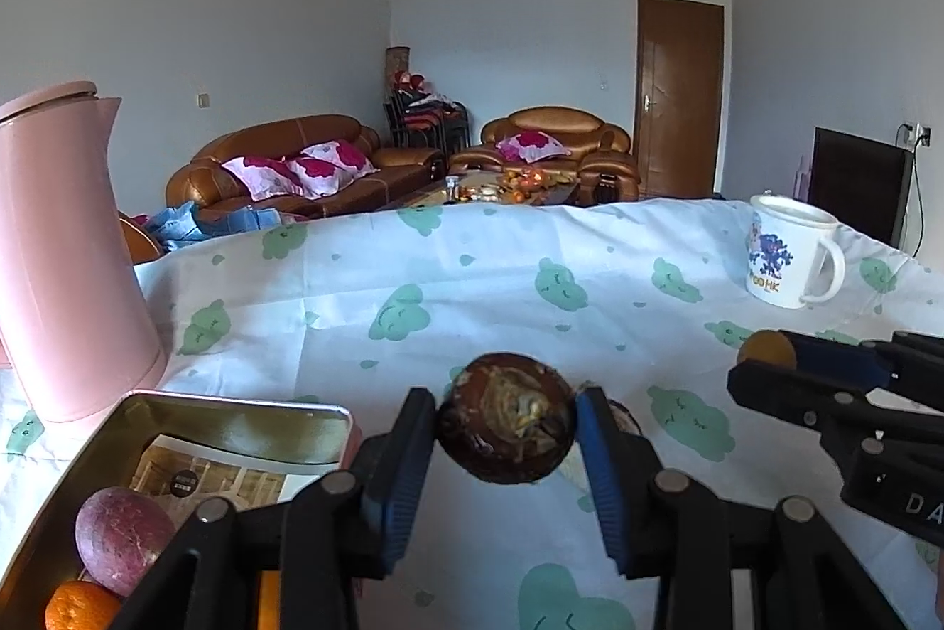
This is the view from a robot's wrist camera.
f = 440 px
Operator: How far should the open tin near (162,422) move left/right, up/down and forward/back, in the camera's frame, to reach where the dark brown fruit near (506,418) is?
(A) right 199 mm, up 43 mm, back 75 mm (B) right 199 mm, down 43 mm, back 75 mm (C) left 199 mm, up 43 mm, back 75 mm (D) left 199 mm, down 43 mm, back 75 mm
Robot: A
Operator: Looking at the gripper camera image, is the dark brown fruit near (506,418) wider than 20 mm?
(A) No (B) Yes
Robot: B
